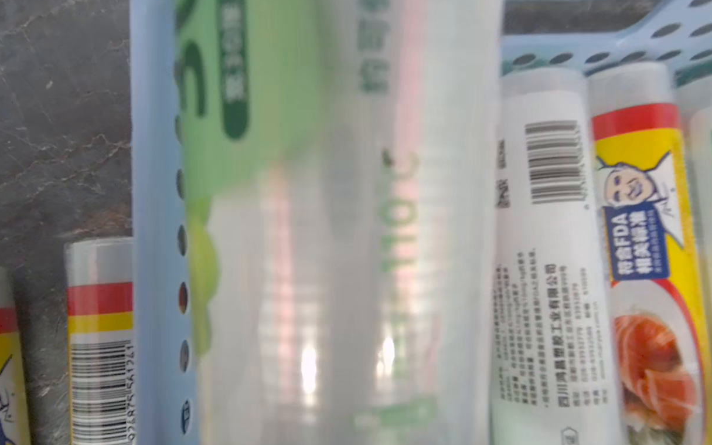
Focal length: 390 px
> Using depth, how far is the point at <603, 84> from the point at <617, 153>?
2.6cm
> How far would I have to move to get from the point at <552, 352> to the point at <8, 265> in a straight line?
22.2cm
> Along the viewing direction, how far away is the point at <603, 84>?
16.0cm
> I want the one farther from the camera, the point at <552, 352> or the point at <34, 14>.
the point at <34, 14>
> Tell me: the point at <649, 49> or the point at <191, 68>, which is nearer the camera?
the point at <191, 68>
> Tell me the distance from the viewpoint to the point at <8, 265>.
16.4cm
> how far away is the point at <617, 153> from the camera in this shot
15.8cm
